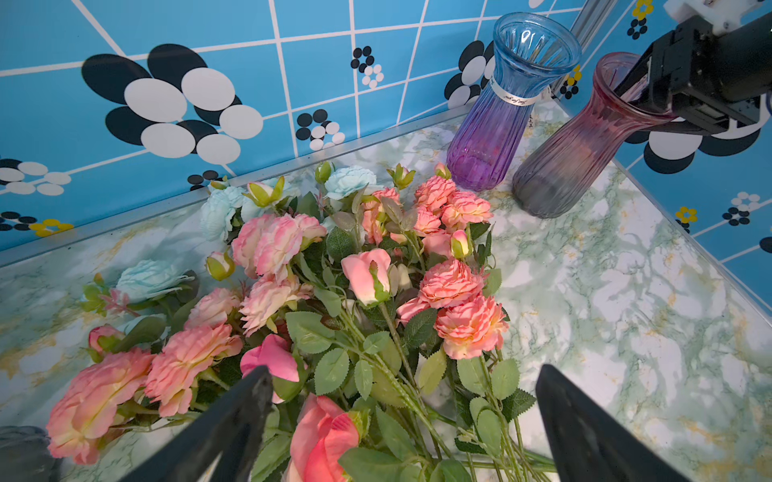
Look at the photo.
Input: 60 cm forward along the gripper axis — would that still leave it short of the vase at [585, 142]? True or false?
Output: false
Input: right of the claw: the pink flowers at [451, 285]? True or false?
Output: true
Input: Camera view: the vase at [585, 142] left or right of the gripper?
Output: right
